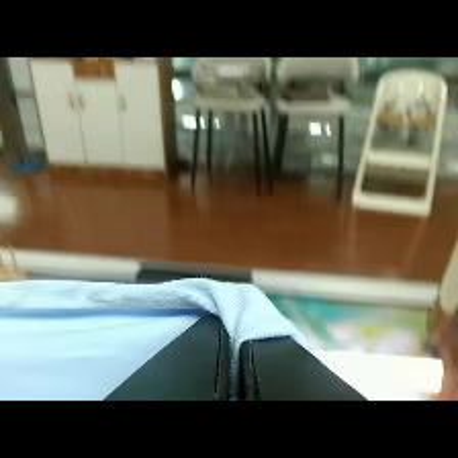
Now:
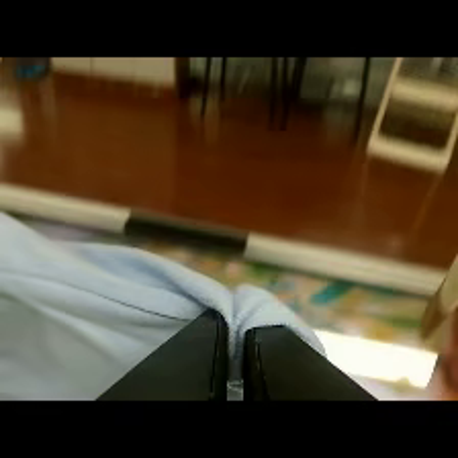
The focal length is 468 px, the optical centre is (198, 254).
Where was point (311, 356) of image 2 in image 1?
on the gripper
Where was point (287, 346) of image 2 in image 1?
on the gripper
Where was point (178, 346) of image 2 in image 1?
on the gripper
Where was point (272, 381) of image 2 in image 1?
on the gripper
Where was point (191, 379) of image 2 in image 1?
on the gripper
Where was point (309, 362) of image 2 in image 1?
on the gripper
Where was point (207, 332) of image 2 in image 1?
on the gripper
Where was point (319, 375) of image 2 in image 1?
on the gripper
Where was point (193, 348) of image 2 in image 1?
on the gripper
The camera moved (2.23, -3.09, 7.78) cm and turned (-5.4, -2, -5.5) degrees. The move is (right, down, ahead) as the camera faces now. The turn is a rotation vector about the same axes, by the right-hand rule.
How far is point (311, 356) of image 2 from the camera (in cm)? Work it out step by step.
Same point in image 1: it moves with the camera, so can't triangulate
Estimated depth ≈ 12.8 cm
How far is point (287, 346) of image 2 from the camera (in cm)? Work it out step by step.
Same point in image 1: it moves with the camera, so can't triangulate
Estimated depth ≈ 13.5 cm
